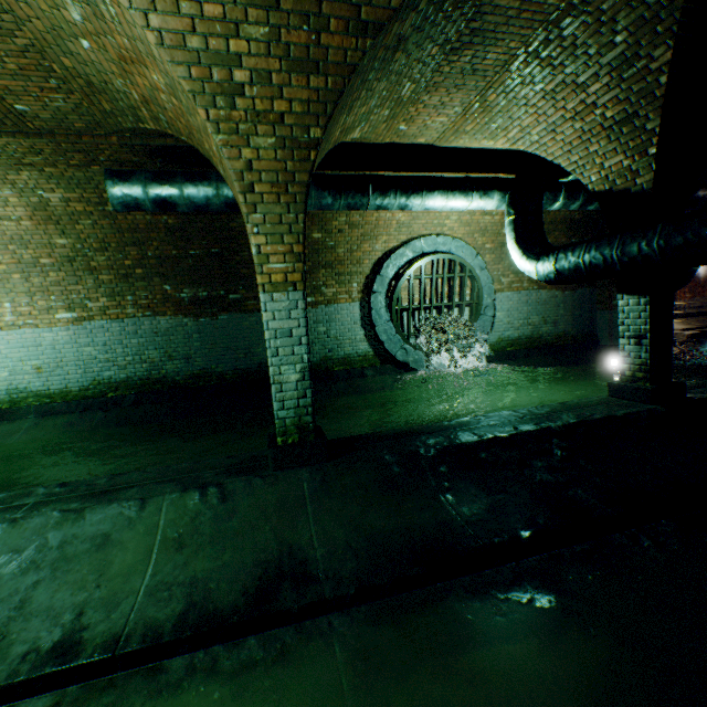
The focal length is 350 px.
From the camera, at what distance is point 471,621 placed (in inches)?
87.8

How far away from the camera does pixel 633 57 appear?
374cm

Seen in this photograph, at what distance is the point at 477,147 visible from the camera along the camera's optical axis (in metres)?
6.33

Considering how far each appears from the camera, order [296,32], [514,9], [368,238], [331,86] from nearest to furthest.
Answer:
[296,32]
[331,86]
[514,9]
[368,238]

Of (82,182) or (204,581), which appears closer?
(204,581)

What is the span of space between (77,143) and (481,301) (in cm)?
852

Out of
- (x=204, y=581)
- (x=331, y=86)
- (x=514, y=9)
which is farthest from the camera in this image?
(x=514, y=9)

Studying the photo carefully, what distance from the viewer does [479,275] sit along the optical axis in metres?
9.30

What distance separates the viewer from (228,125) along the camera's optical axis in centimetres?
305

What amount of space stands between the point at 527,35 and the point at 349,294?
5.69 m

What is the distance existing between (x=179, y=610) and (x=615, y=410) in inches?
207

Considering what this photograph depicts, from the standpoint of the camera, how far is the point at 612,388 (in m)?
5.26

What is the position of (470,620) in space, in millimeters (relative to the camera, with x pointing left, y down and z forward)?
(-738, 1689, 2238)

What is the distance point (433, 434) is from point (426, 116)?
15.1ft

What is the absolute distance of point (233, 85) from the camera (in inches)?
115

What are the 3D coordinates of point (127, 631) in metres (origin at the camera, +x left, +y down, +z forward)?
(1.41, 1.73, 2.21)

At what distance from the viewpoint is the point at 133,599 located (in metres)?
2.45

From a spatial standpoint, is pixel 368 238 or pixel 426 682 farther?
pixel 368 238

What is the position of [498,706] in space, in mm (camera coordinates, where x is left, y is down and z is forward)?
(-716, 1738, 1741)

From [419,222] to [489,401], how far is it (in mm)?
4482

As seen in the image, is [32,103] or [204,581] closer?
[204,581]

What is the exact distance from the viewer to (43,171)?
5.83 m

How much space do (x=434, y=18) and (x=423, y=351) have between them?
677cm
